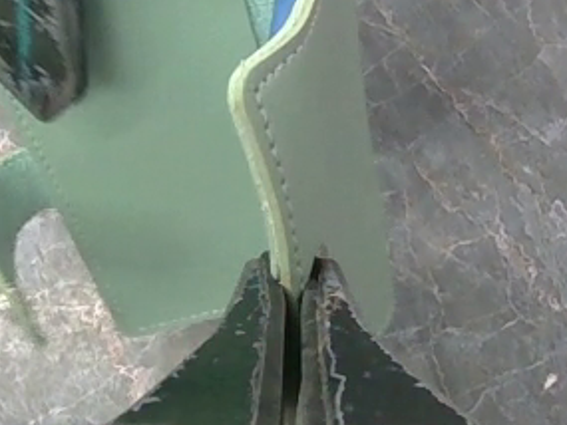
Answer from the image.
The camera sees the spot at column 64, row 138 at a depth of 18.8 centimetres.
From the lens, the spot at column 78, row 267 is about 29.5 centimetres away.
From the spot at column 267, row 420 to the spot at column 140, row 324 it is 14.4 centimetres.
